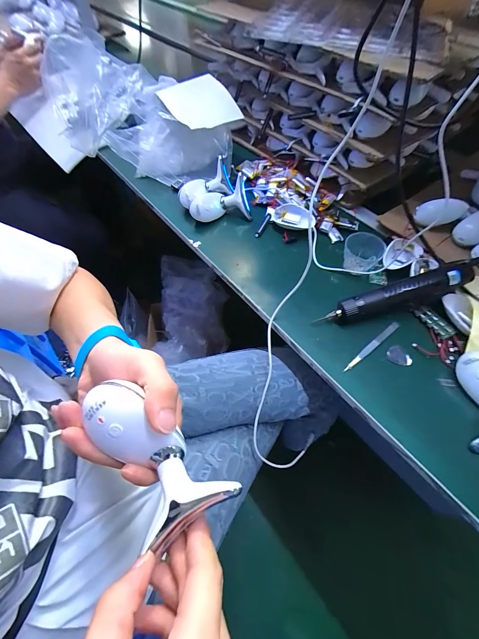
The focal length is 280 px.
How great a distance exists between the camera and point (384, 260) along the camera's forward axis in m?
0.455

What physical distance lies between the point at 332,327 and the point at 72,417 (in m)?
0.353

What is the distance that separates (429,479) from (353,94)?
1.963 ft

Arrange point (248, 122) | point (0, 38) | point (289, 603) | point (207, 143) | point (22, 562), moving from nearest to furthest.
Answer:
point (22, 562)
point (207, 143)
point (248, 122)
point (289, 603)
point (0, 38)

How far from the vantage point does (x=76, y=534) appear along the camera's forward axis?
30.6 centimetres

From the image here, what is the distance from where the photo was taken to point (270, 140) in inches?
24.49

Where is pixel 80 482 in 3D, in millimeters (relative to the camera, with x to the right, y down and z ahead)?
(-184, 188, 319)

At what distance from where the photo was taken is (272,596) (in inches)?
32.62

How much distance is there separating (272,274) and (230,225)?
0.134 meters

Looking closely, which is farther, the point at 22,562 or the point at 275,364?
the point at 275,364

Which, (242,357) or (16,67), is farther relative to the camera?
(16,67)

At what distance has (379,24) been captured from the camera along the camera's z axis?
1.231 feet

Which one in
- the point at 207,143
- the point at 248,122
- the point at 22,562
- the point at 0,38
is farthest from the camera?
the point at 0,38

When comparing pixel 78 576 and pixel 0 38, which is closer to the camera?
pixel 78 576

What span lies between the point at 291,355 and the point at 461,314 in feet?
0.845

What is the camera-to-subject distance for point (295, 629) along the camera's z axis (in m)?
0.803

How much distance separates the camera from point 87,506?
0.317 meters

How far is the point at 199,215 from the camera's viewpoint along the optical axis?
528 millimetres

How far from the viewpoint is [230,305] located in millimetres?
874

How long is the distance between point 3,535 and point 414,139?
2.574 ft

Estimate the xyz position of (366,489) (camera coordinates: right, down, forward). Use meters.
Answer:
(0.462, 0.618, 1.004)

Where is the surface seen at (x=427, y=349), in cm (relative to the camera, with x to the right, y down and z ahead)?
(27.4, 4.3, 40.4)

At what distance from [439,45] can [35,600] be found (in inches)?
36.65
